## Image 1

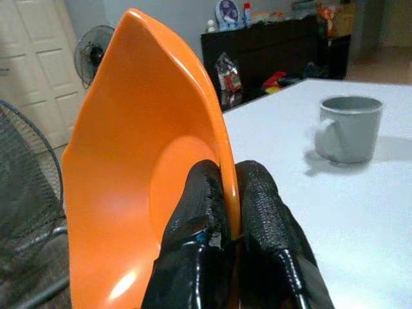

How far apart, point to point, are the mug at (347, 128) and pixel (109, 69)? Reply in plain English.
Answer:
About 327 millimeters, straight-line.
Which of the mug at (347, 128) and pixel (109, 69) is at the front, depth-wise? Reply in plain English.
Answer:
Pixel (109, 69).
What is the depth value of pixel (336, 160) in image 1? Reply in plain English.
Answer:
I'd say 390 millimeters.
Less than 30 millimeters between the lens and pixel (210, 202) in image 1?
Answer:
no
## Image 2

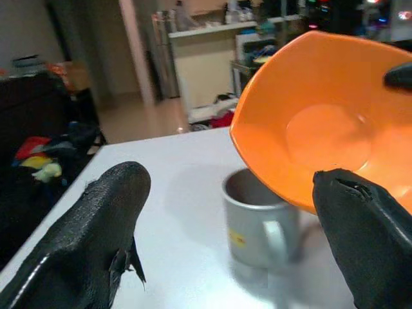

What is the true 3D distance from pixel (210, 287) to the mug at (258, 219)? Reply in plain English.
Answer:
Approximately 91 millimeters.
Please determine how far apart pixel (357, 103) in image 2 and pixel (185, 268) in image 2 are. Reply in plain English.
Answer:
About 257 millimeters, straight-line.
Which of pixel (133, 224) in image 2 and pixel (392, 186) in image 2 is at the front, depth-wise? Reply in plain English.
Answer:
Should be pixel (133, 224) in image 2.
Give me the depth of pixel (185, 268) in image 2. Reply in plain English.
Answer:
It's 296 millimeters away.
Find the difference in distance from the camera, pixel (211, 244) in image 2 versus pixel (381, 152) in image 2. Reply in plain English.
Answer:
Pixel (211, 244) in image 2 sits 75 millimeters further back.
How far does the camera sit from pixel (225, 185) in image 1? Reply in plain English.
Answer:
Depth: 72 millimeters.
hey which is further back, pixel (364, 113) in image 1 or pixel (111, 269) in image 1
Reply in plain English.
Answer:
Pixel (364, 113) in image 1 is the farther one.
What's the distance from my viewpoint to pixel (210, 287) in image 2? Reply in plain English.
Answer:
Estimated at 270 millimeters.
